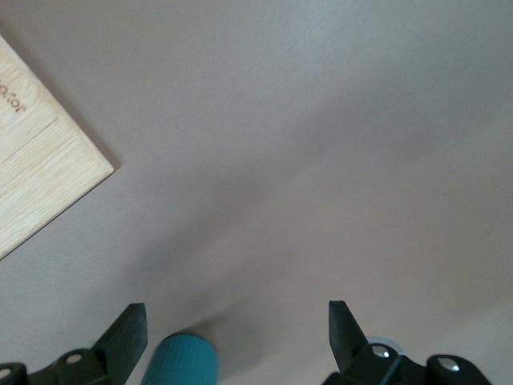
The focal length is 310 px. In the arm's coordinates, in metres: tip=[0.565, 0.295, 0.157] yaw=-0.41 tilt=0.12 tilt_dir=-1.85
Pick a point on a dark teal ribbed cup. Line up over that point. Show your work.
Dark teal ribbed cup: pixel (184, 360)
Spot straight below the gripper: (243, 216)
Error right in the image ~ -0.060 m
Error up in the image ~ -0.133 m
Image right, in the arm's axes = (cos(yaw), sin(yaw)) = (cos(-0.41), sin(-0.41)) = (0.917, -0.399)
Image up, in the arm's axes = (-sin(yaw), cos(yaw)) = (0.399, 0.917)
Move = error right * image right + error up * image up = -0.060 * (0.917, -0.399) + (-0.133) * (0.399, 0.917) = (-0.108, -0.098) m
Target = tip + move = (0.565, 0.295) + (-0.108, -0.098) = (0.457, 0.197) m
Length of the move = sqrt((-0.108)**2 + (-0.098)**2) = 0.146 m
Already lined up (within 0.02 m)? 0.146 >= 0.02, so no
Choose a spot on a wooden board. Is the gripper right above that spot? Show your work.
Wooden board: pixel (50, 164)
Spot straight below the gripper: (243, 216)
Error right in the image ~ -0.179 m
Error up in the image ~ 0.058 m
Image right, in the arm's axes = (cos(yaw), sin(yaw)) = (cos(-0.41), sin(-0.41)) = (0.917, -0.399)
Image up, in the arm's axes = (-sin(yaw), cos(yaw)) = (0.399, 0.917)
Move = error right * image right + error up * image up = -0.179 * (0.917, -0.399) + 0.058 * (0.399, 0.917) = (-0.141, 0.125) m
Target = tip + move = (0.565, 0.295) + (-0.141, 0.125) = (0.424, 0.420) m
Length of the move = sqrt((-0.141)**2 + 0.125**2) = 0.188 m
Lined up (within 0.02 m)? 0.188 >= 0.02, so no
